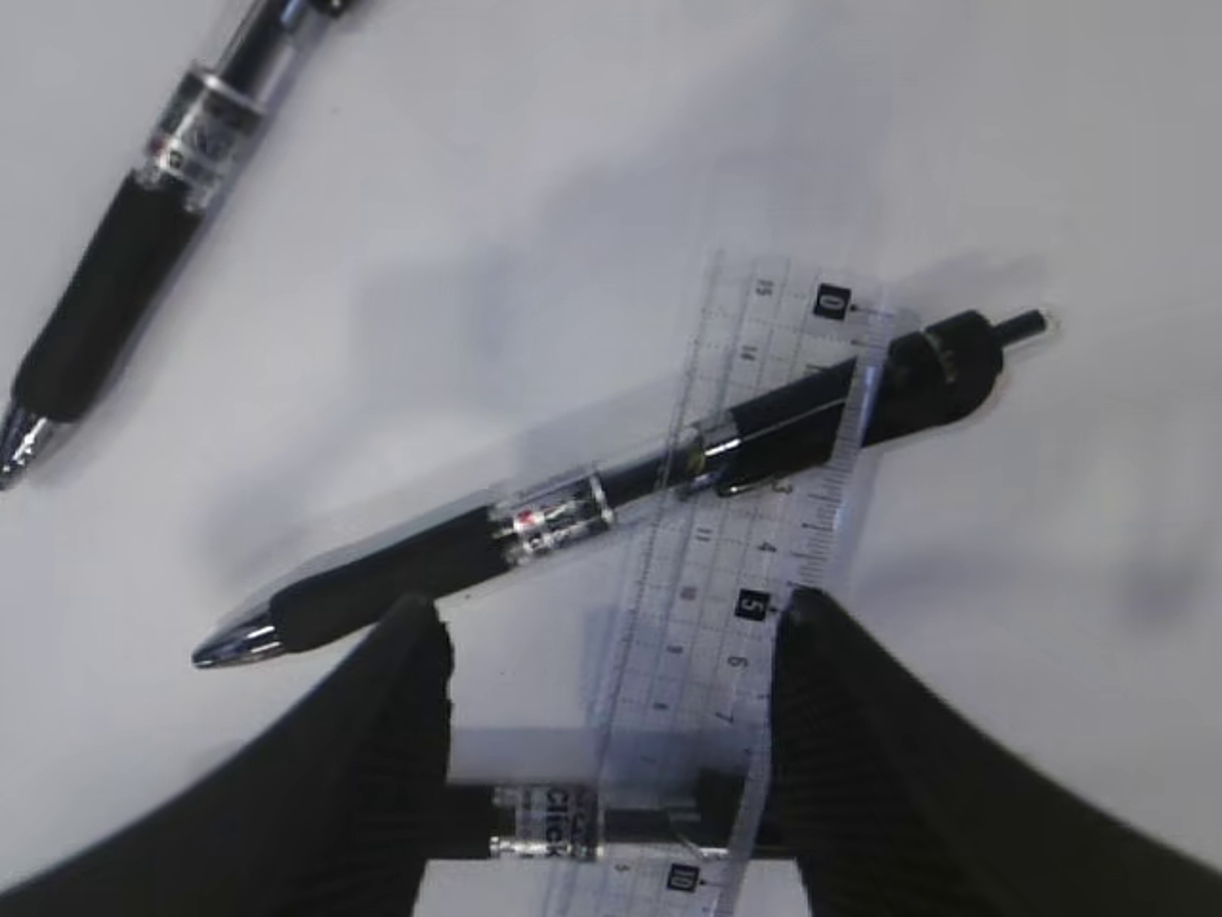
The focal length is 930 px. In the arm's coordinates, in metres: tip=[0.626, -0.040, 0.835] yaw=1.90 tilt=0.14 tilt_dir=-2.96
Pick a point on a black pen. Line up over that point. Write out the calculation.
Black pen: pixel (231, 90)
Spot straight below the gripper: (597, 524)
Offset right in the picture ≈ -0.053 m
Offset up in the picture ≈ 0.066 m
Picture right, in the arm's axes = (cos(yaw), sin(yaw)) = (cos(1.90), sin(1.90)) = (-0.323, 0.946)
Picture up, in the arm's axes = (-sin(yaw), cos(yaw)) = (-0.946, -0.323)
Move = offset right × picture right + offset up × picture up = -0.053 × (-0.323, 0.946) + 0.066 × (-0.946, -0.323) = (-0.045, -0.071) m
New position = tip + move = (0.626, -0.040) + (-0.045, -0.071) = (0.581, -0.111) m
Length of the move = √((-0.045)² + (-0.071)²) = 0.084 m
Lined up before the move (within 0.02 m)? 0.084 ≥ 0.02, so no
